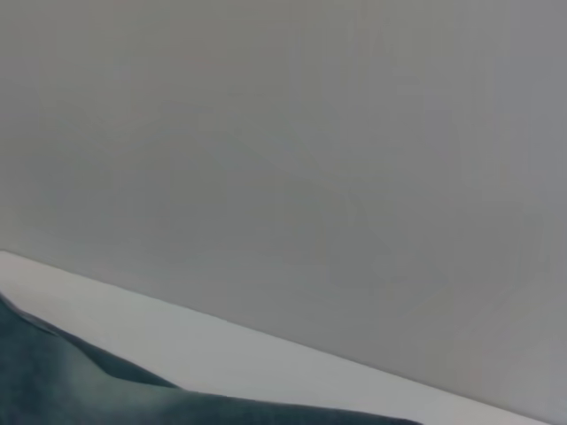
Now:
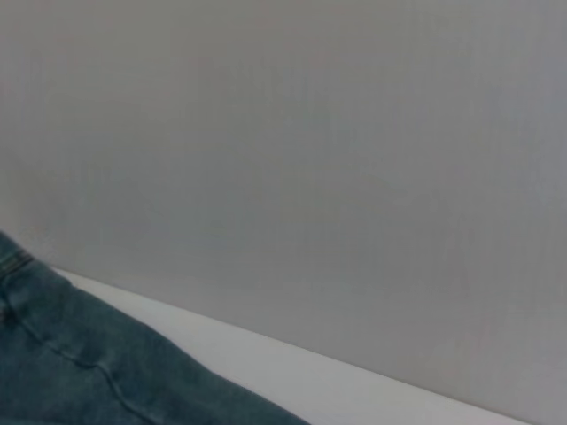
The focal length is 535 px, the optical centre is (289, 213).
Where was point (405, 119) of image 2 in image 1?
[319, 106]
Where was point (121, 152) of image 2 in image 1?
[51, 136]
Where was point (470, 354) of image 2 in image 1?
[386, 330]
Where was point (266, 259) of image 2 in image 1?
[196, 243]
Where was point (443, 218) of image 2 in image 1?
[357, 201]
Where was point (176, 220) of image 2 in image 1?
[108, 205]
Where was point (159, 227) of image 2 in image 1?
[91, 211]
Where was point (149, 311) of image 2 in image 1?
[82, 295]
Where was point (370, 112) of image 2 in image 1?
[287, 99]
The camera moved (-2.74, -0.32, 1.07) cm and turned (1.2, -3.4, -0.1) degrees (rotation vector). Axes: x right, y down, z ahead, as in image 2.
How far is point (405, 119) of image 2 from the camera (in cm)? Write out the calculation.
Same point in image 1: (319, 106)
Lens distortion: small
Corrected for the turn = (319, 106) rotated by (-1.2, 3.4, 0.1) degrees = (351, 117)
Disparity in x = 351 - 405 = -54 px
Pixels from centre = 351 - 289 = 62 px
Depth = (focal length * move right - pixels from centre * move ahead) / disparity = (535 * (-2.74) - 62 * 1.07) / (-54) = (-1465.9 - 66.34) / (-54) = -1532.24 / (-54) = 28.4 cm
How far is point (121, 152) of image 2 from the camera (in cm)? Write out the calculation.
Same point in image 1: (51, 136)
Lens distortion: small
Corrected for the turn = (51, 136) rotated by (-1.2, 3.4, 0.1) degrees = (89, 149)
Disparity in x = 89 - 121 = -32 px
Pixels from centre = 89 - 289 = -200 px
Depth = (focal length * move right - pixels from centre * move ahead) / disparity = (535 * (-2.74) - (-200) * 1.07) / (-32) = (-1465.9 - (-214)) / (-32) = -1251.9 / (-32) = 39.1 cm
